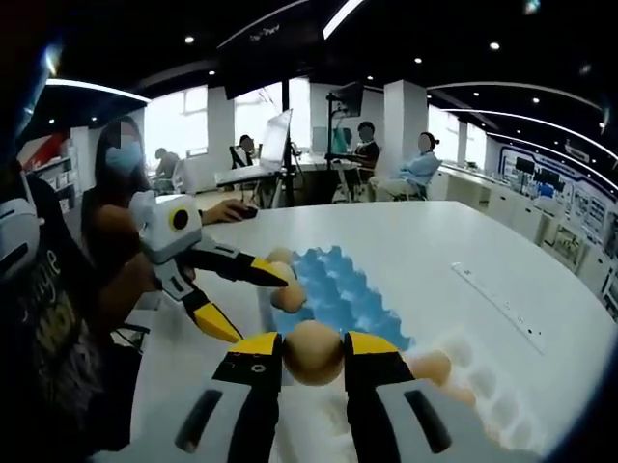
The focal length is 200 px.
1. From where this photo was taken, how far away is the spot at x=455, y=110 (centimetres)?
390
2. Pick the farther one: the spot at x=174, y=361 or the spot at x=198, y=193.
spot at x=198, y=193
3. Which is at less depth: the spot at x=212, y=109 or the spot at x=428, y=288?
spot at x=428, y=288
4. What distance separates the spot at x=252, y=95 from the camera (centimetres)?
350
5. In this picture, how far from the camera is the spot at x=313, y=137 (centimetres)?
397
